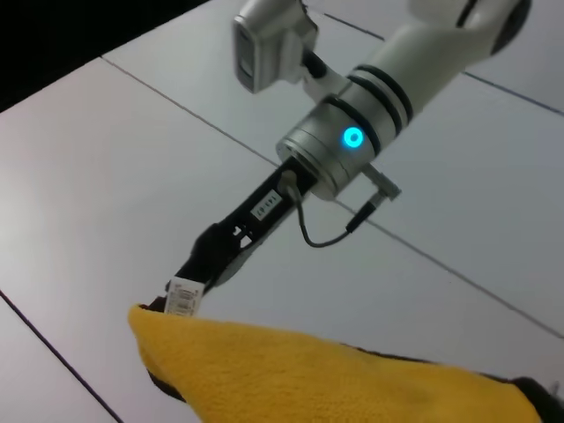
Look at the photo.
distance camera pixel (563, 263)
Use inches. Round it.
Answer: 26in
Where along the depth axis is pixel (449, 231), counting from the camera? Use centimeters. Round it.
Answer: 69cm
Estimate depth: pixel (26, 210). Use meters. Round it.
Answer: 0.73m
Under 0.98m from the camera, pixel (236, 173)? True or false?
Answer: true
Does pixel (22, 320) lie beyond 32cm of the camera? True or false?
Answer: true
